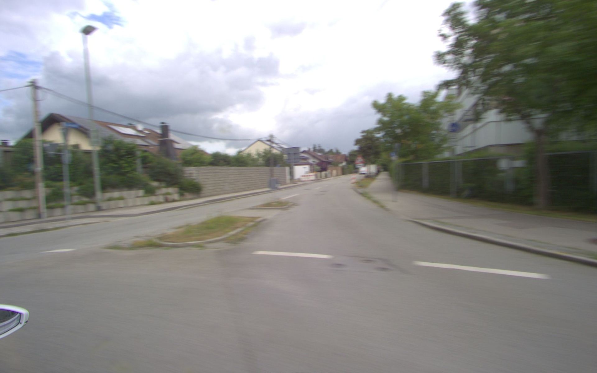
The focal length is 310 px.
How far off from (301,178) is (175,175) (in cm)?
3183

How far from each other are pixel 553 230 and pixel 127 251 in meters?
9.49

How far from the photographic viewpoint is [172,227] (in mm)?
9799

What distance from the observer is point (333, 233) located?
7995 millimetres

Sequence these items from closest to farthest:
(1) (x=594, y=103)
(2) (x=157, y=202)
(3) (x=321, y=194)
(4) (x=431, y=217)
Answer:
(1) (x=594, y=103) → (4) (x=431, y=217) → (2) (x=157, y=202) → (3) (x=321, y=194)

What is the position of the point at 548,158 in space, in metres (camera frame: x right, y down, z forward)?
(7.92, -1.02, 9.69)

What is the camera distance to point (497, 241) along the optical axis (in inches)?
244

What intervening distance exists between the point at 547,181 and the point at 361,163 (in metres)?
18.9

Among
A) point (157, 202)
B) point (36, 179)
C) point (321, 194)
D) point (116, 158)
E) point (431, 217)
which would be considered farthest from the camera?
point (321, 194)

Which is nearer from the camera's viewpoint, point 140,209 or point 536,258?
point 536,258

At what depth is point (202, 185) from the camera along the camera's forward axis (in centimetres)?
2145

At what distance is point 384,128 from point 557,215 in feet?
39.7

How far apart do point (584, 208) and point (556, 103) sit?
359cm

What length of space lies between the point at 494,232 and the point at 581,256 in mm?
1957

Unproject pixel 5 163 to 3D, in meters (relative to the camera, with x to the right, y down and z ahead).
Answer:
(-12.04, -1.14, 12.54)

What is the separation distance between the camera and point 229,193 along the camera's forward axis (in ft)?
82.0

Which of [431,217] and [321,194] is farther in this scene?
[321,194]

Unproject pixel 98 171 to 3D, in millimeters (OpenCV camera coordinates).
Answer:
(-9754, -980, 14831)

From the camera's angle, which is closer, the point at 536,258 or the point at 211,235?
the point at 536,258

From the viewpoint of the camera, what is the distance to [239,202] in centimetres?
1819

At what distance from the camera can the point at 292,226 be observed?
30.7 feet

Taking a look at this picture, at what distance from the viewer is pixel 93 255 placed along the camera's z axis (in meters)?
6.54

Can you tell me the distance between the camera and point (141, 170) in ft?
60.3
